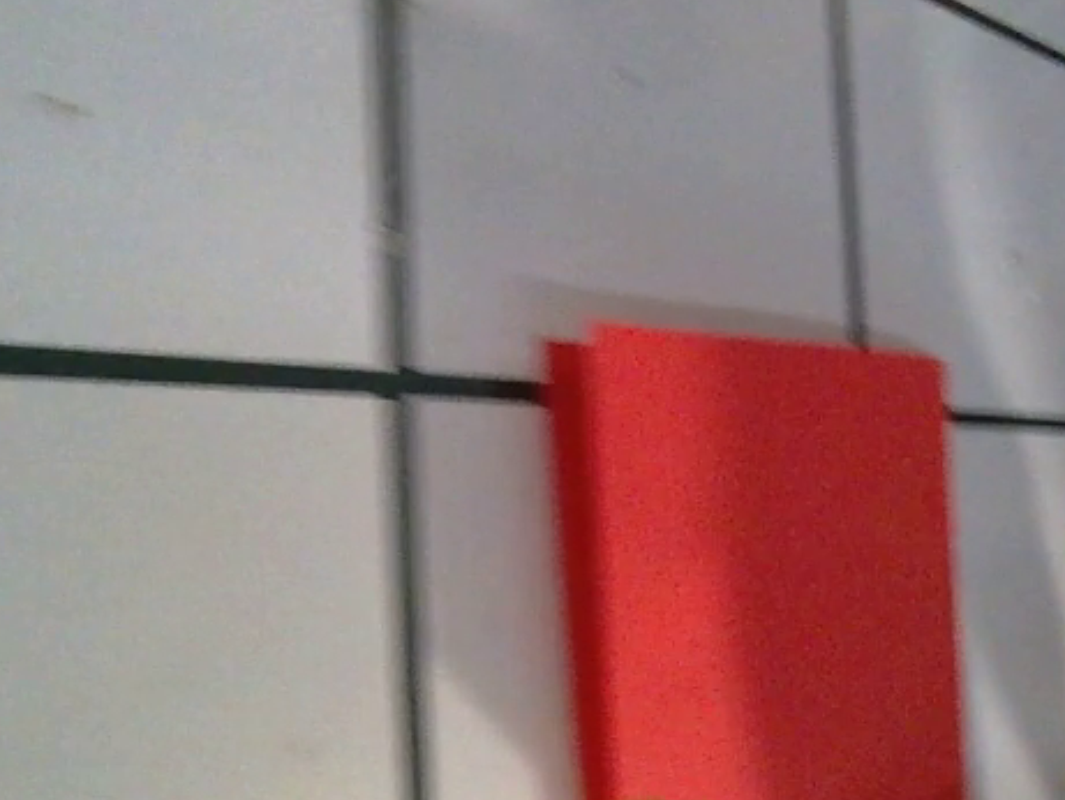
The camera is 12.7 cm above the floor.
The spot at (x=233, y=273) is 0.0 cm above the floor.
